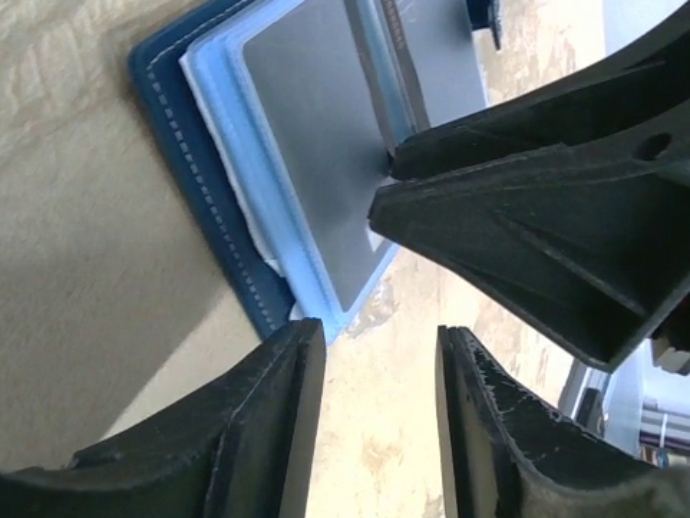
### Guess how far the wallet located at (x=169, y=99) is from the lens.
14 centimeters

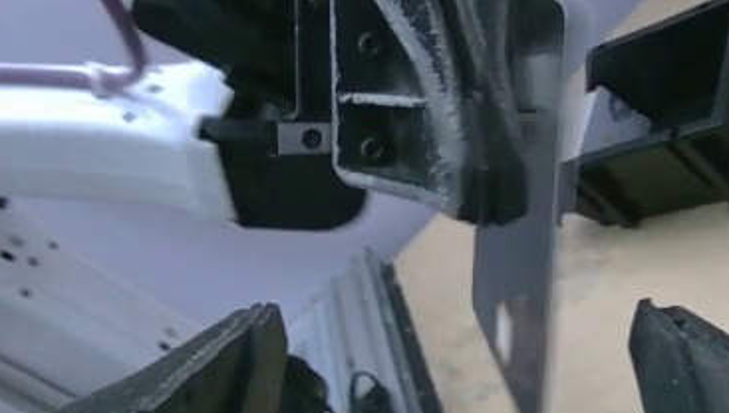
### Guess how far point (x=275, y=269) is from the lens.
91 centimeters

